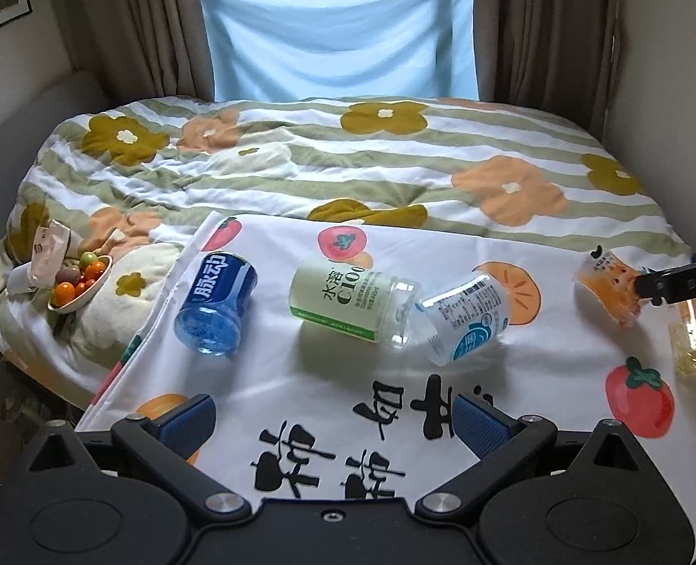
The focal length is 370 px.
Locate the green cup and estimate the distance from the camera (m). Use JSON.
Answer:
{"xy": [341, 299], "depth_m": 0.305}

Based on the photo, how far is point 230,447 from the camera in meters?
0.276

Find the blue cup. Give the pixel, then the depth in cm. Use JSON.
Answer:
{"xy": [215, 302], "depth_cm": 30.9}

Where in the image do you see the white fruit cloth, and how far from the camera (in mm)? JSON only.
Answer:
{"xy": [321, 385], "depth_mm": 310}

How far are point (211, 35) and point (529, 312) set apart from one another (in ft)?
5.328

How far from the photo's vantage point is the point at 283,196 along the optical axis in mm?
841

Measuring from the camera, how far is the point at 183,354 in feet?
1.110

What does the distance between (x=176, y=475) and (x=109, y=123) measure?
134.2 centimetres

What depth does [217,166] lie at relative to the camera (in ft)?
3.213

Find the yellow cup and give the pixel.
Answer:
(694, 338)

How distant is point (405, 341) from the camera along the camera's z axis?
31.6 cm

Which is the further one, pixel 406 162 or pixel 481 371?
pixel 406 162

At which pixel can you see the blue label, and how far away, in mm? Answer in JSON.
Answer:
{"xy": [464, 319], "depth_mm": 280}

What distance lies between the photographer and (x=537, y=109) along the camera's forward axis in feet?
4.015

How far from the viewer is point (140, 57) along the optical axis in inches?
44.67

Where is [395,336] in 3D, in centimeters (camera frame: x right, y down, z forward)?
(4.0, 4.5, 30.8)

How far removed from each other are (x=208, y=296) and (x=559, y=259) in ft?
1.282

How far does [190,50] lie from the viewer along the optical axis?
1218 mm

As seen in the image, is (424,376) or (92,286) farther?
(92,286)

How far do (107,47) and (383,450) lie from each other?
173.7cm

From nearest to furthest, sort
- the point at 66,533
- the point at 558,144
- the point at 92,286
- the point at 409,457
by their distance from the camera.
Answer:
the point at 66,533
the point at 409,457
the point at 92,286
the point at 558,144

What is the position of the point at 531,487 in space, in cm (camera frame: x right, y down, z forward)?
(3.8, 4.0, 5.9)

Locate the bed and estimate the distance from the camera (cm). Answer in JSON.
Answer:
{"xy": [390, 168], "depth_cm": 87.2}
